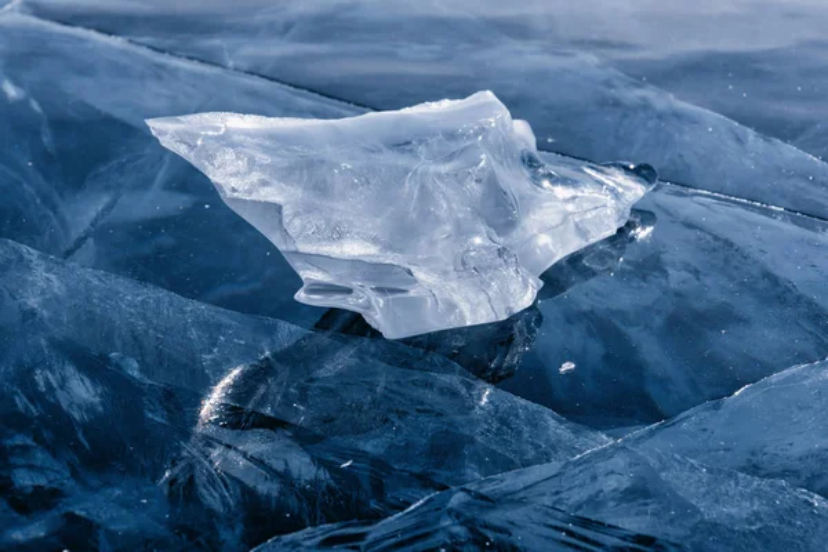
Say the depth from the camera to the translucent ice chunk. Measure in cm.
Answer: 108 centimetres
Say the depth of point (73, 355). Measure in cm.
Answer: 102 centimetres
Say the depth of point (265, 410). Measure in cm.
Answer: 99 centimetres
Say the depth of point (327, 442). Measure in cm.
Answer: 97 centimetres
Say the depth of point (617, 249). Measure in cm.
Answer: 120 centimetres
